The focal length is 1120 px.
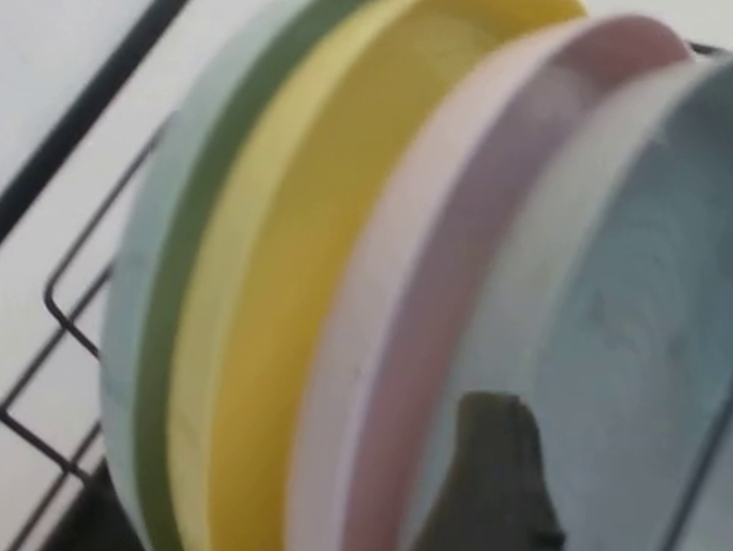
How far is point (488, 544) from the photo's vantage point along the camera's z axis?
0.082m

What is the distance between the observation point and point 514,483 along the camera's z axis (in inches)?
3.64

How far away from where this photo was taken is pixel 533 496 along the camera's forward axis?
9.0cm

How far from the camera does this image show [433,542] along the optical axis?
8.3cm

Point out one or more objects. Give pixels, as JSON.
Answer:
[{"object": "grey-blue plate", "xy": [700, 264]}]
